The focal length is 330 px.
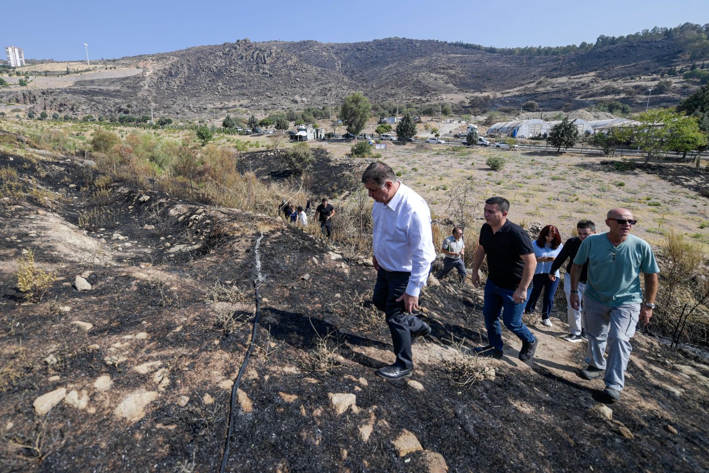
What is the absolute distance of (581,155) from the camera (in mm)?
28520

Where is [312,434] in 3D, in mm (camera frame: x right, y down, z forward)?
(-248, 1159, 1942)

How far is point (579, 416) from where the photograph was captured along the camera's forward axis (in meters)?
2.42

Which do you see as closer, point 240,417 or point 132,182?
point 240,417

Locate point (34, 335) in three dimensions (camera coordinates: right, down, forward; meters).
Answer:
(-2.26, 0.70, 2.35)

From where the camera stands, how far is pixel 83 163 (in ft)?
42.9

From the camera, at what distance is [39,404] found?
1.84 m

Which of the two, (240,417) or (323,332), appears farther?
(323,332)

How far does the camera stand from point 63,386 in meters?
1.97

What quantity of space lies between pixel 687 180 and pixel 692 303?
21.7 metres

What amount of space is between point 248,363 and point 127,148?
17.7m

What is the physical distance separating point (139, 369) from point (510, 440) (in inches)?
97.2

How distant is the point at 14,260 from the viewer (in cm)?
358

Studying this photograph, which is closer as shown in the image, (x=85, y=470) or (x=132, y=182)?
(x=85, y=470)

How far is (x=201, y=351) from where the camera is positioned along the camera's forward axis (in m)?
2.51

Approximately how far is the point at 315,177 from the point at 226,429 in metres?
18.8

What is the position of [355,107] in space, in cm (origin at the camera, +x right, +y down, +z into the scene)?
(15, -1468, 3746)

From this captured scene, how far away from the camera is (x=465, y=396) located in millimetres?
2453

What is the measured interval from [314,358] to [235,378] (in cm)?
61

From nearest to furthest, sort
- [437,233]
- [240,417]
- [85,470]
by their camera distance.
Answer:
[85,470] < [240,417] < [437,233]

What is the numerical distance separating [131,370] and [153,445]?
64cm

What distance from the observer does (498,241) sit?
2.89m

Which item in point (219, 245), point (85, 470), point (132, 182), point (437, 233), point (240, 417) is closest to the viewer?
point (85, 470)
